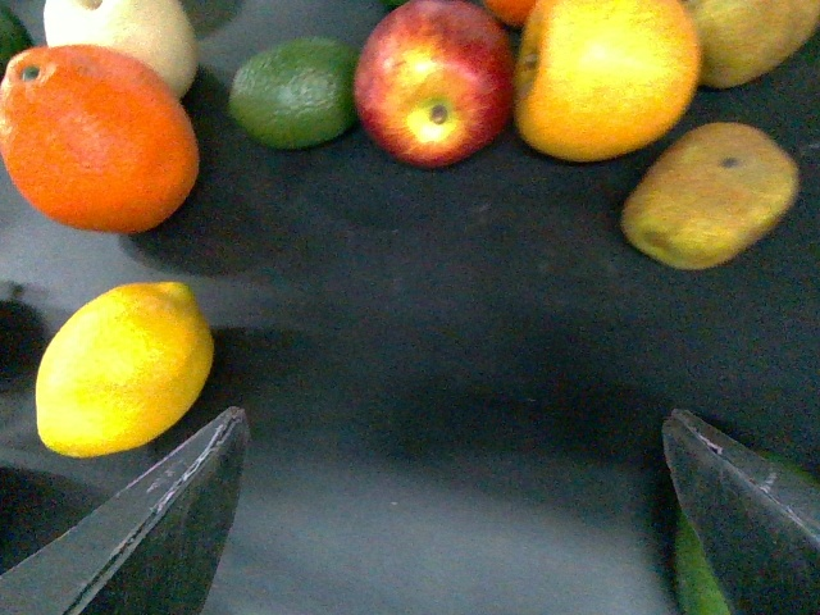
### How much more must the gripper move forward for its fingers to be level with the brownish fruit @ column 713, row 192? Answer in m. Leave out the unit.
0.128

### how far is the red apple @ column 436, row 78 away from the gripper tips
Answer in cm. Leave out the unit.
18.2

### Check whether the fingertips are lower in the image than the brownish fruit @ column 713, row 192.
Yes

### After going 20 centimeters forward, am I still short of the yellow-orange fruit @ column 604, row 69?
No

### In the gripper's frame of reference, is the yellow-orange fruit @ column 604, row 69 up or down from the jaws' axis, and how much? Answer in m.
0.052 up

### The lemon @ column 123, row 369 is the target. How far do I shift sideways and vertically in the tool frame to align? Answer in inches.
5.0 left; 2.2 down

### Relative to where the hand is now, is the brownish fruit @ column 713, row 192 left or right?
right

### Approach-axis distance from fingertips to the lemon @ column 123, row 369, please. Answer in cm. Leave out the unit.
9.4

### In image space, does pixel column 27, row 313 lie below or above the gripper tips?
Above

